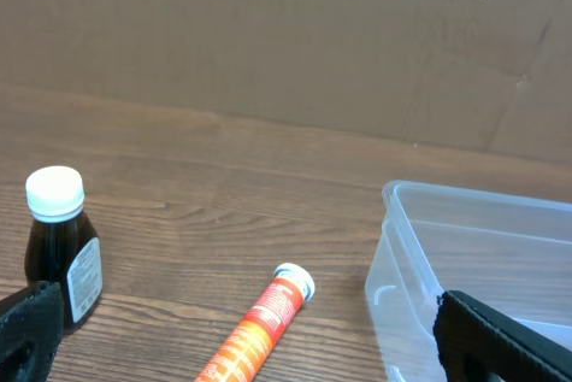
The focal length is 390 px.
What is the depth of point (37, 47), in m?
0.582
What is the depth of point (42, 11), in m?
0.555
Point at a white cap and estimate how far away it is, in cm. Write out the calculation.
Pixel: (55, 184)
Opposite edges: (52, 166), (58, 222)
Size in pixels = √((58 − 52)² + (222 − 166)²) = 56 px
Actual size ≈ 3.3 cm
Depth = focal length × actual size ÷ size in pixels = 390 × 3.3 ÷ 56 = 23.0 cm
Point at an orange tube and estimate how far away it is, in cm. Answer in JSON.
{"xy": [237, 362], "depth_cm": 22.8}
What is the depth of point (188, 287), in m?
0.308
